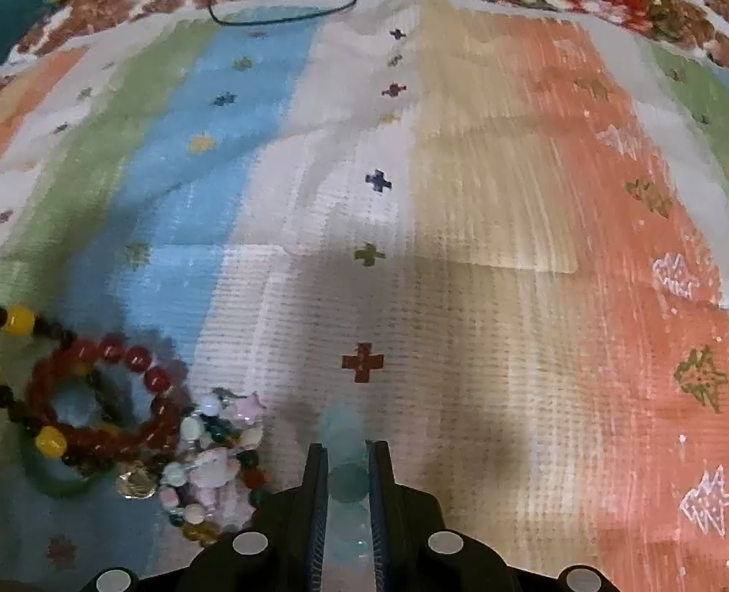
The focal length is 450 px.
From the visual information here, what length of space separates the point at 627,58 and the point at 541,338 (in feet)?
1.345

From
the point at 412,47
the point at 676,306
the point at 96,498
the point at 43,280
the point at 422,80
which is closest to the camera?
the point at 96,498

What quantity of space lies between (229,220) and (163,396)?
0.367 feet

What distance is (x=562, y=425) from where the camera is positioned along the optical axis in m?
0.184

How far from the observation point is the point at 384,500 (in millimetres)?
88

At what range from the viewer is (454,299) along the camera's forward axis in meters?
0.220

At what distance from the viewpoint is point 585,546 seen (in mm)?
154

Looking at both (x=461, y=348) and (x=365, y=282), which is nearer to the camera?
(x=461, y=348)

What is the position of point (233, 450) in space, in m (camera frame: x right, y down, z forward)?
(-0.057, 0.066, 0.178)

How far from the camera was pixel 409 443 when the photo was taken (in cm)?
18.2

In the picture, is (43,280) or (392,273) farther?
(43,280)

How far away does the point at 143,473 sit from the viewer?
178 millimetres

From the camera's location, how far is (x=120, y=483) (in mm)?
174

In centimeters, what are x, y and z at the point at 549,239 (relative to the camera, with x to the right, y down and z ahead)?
(10.7, -3.5, 24.1)

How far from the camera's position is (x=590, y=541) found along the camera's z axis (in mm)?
155

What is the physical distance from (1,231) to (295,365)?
0.991ft

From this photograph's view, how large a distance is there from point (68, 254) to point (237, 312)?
0.151 meters

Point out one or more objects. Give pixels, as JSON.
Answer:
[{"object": "pale blue bracelet", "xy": [348, 484]}, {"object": "black-and-yellow bracelet", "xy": [20, 321]}]
